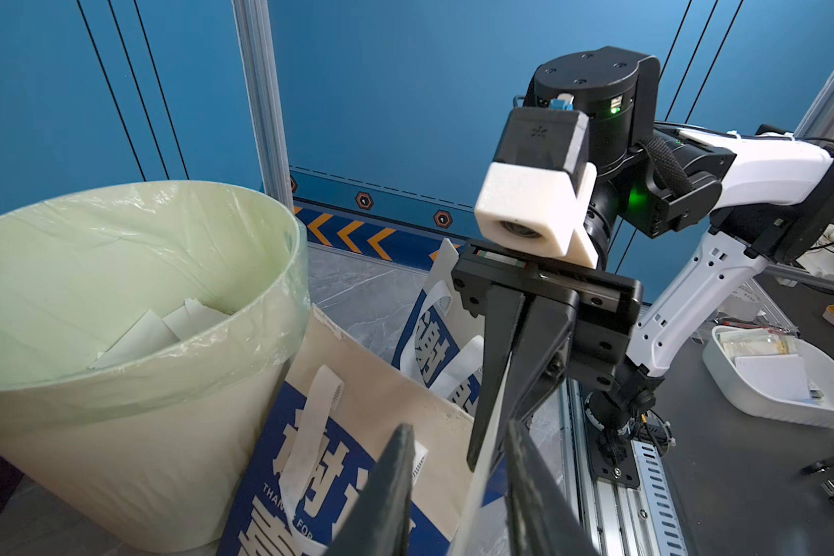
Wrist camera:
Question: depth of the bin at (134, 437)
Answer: ~242 mm

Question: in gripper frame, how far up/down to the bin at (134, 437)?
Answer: 134 mm down

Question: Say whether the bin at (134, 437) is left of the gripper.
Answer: yes

